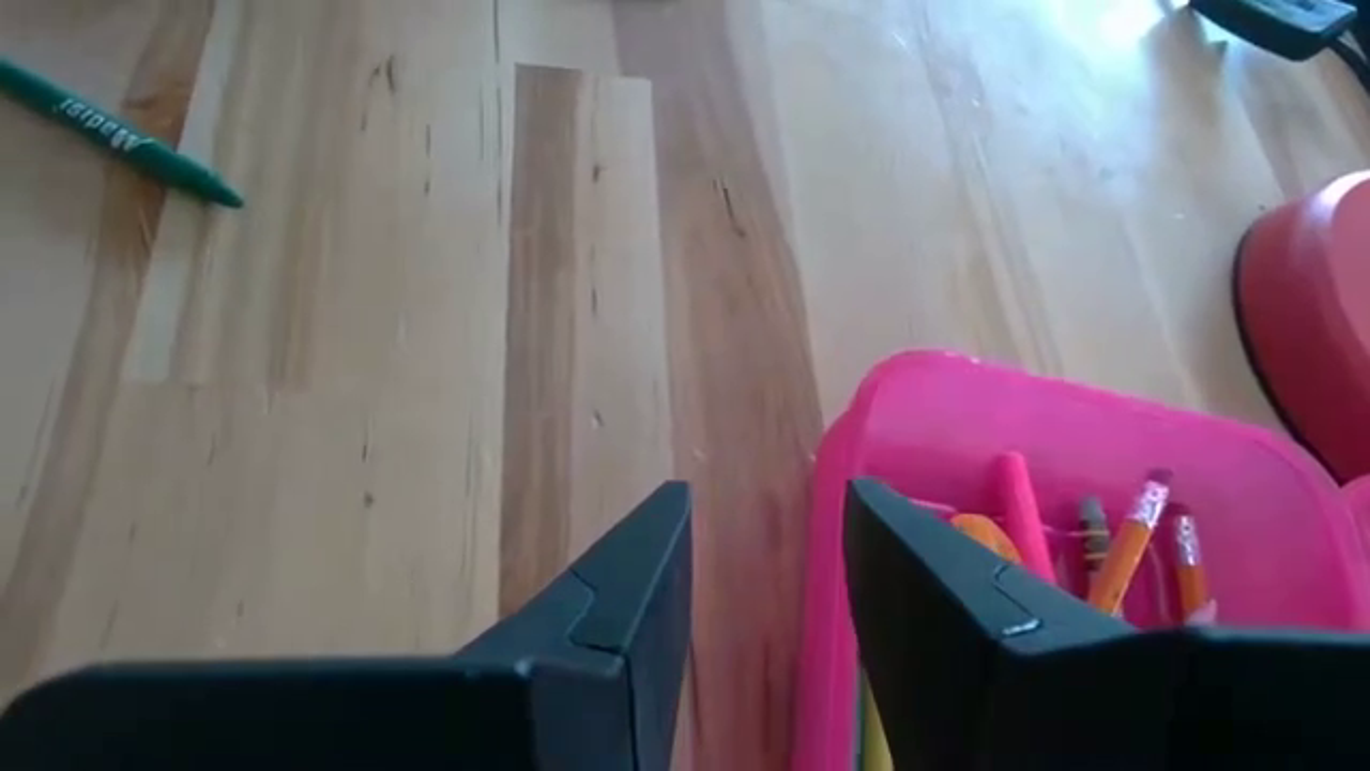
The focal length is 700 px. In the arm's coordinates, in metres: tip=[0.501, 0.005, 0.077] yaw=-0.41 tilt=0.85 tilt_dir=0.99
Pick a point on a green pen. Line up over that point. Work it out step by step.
Green pen: pixel (144, 153)
Going straight down, the gripper lands at: (686, 592)
Offset right in the image ~ -0.146 m
Offset up in the image ~ 0.101 m
Image right, in the arm's axes = (cos(yaw), sin(yaw)) = (cos(-0.41), sin(-0.41)) = (0.917, -0.399)
Image up, in the arm's axes = (-sin(yaw), cos(yaw)) = (0.399, 0.917)
Move = offset right * image right + offset up * image up = -0.146 * (0.917, -0.399) + 0.101 * (0.399, 0.917) = (-0.094, 0.151) m
Target = tip + move = (0.501, 0.005) + (-0.094, 0.151) = (0.407, 0.156) m
Length of the move = sqrt((-0.094)**2 + 0.151**2) = 0.178 m
Lined up before the move (within 0.02 m)? 0.178 >= 0.02, so no
